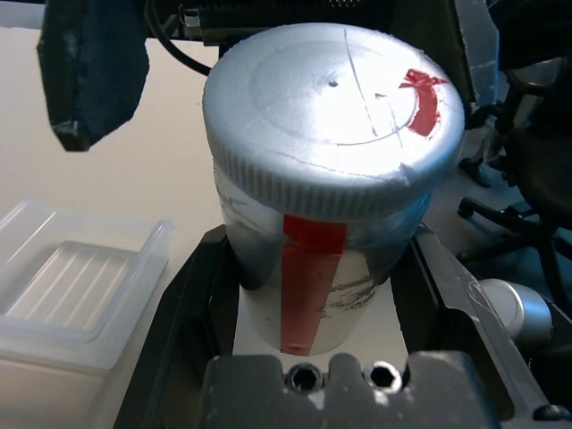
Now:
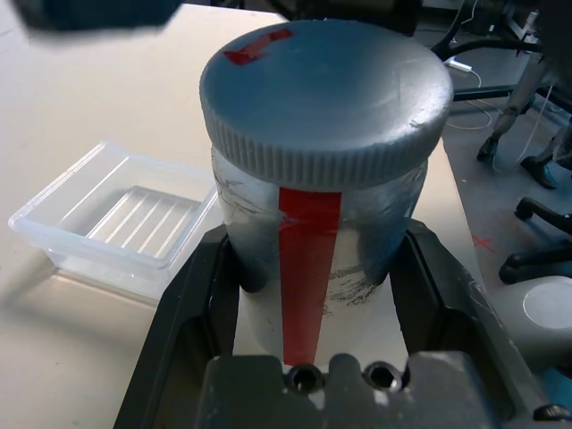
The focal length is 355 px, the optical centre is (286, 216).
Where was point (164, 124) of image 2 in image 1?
[96, 169]
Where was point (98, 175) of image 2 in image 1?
[22, 235]
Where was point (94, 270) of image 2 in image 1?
[18, 345]
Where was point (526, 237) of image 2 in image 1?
[470, 234]
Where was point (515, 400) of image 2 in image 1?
on the gripper
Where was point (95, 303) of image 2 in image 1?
[21, 382]
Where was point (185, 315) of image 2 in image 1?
on the gripper
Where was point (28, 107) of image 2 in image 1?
out of view
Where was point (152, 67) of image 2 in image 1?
hidden
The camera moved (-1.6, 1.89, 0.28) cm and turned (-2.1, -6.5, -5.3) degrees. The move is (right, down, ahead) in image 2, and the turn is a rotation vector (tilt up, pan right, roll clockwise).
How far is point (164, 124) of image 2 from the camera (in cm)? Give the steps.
Same point in image 1: (96, 169)
Lens distortion: small
With the camera's turn undone = (96, 169) rotated by (2.1, 6.5, 5.3) degrees = (149, 144)
Parallax in y = 144 - 124 = 20 px
Pixels from centre = 144 - 216 = -72 px
Depth = (focal length × move down - pixels from centre × move ahead) / parallax = (355 × 1.89 - (-72) × 0.28) / 20 = (670.95 - (-20.16)) / 20 = 691.11 / 20 = 34.6 cm
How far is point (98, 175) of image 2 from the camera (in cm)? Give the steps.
Same point in image 1: (22, 235)
Lens distortion: small
With the camera's turn undone = (22, 235) rotated by (2.1, 6.5, 5.3) degrees = (80, 200)
Parallax in y = 200 - 175 = 25 px
Pixels from centre = 200 - 216 = -16 px
Depth = (focal length × move down - pixels from centre × move ahead) / parallax = (355 × 1.89 - (-16) × 0.28) / 25 = (670.95 - (-4.48)) / 25 = 675.43 / 25 = 27.0 cm
